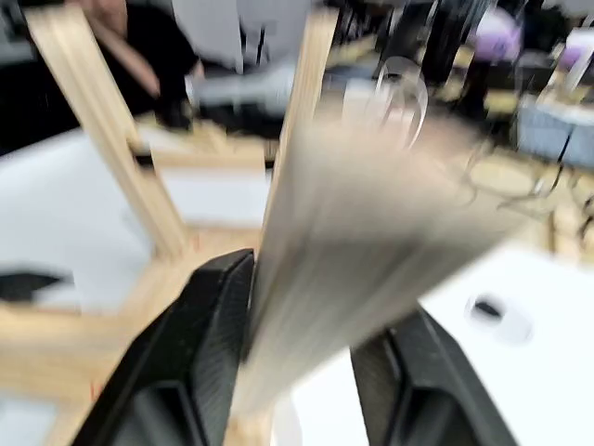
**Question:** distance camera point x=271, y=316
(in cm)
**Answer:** 6.4cm

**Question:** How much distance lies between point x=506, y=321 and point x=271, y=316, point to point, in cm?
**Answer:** 27.9cm

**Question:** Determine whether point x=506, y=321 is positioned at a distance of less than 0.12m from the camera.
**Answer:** no

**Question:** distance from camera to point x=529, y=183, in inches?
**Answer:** 16.3in

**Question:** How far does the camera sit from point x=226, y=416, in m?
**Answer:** 0.067m

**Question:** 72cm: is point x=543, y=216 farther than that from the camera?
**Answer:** no

